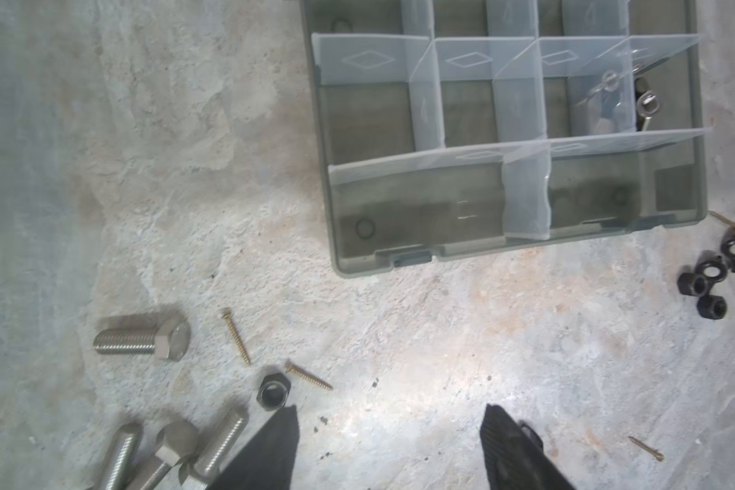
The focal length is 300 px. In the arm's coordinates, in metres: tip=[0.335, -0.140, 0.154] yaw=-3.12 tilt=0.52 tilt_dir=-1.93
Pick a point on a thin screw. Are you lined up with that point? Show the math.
Thin screw: pixel (292, 368)
Spot straight below the gripper: (348, 319)
Error right in the image ≈ -0.042 m
Error up in the image ≈ -0.032 m
Image right, in the arm's axes = (cos(yaw), sin(yaw)) = (cos(-3.12), sin(-3.12)) = (-1.000, -0.022)
Image up, in the arm's axes = (-sin(yaw), cos(yaw)) = (0.022, -1.000)
Move = error right × image right + error up × image up = -0.042 × (-1.000, -0.022) + (-0.032) × (0.022, -1.000) = (0.041, 0.033) m
New position = tip + move = (0.335, -0.140) + (0.041, 0.033) = (0.376, -0.107) m
Distance to move = √(0.041² + 0.033²) = 0.053 m
Lined up (within 0.02 m)? 0.053 ≥ 0.02, so no
